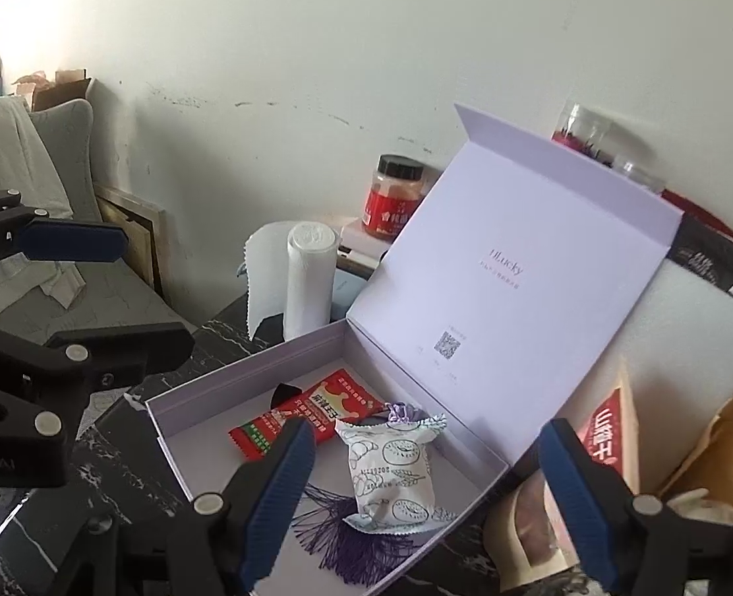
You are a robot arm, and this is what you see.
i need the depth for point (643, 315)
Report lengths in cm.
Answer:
26.8 centimeters
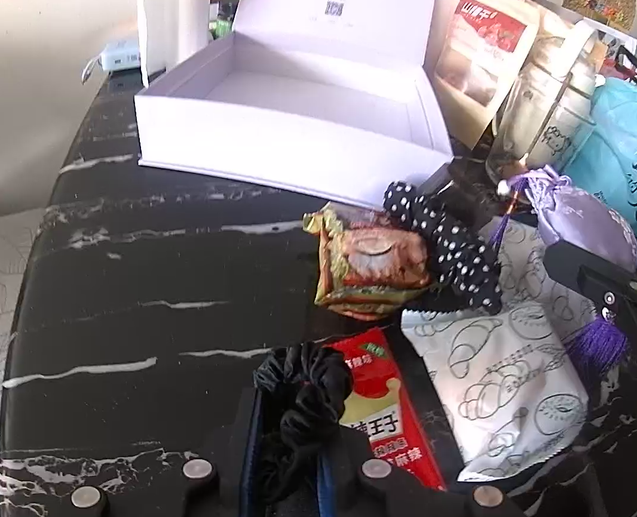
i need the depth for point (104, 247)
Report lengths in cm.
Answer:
20.4 centimeters
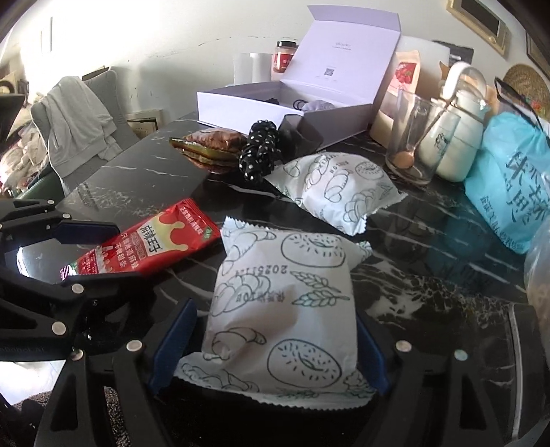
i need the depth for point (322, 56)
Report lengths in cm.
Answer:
39.2 centimeters
